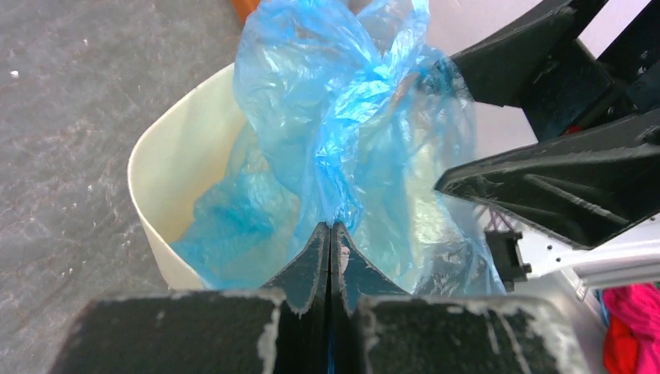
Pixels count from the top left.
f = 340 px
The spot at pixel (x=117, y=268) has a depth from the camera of 389 mm.
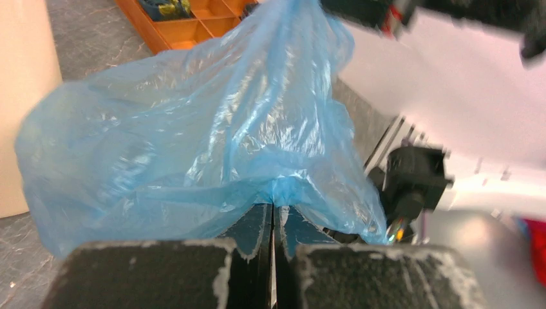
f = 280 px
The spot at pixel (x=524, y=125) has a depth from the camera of 540 mm.
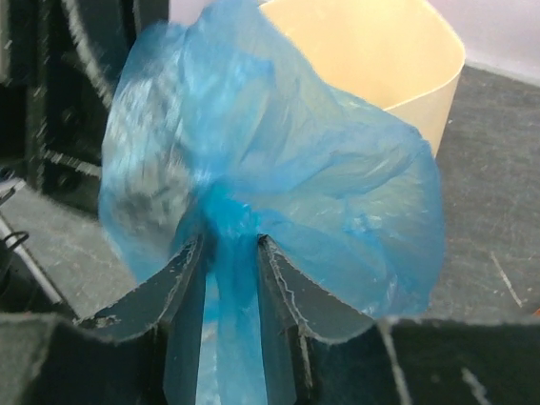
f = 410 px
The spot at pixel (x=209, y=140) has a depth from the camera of 135 mm.
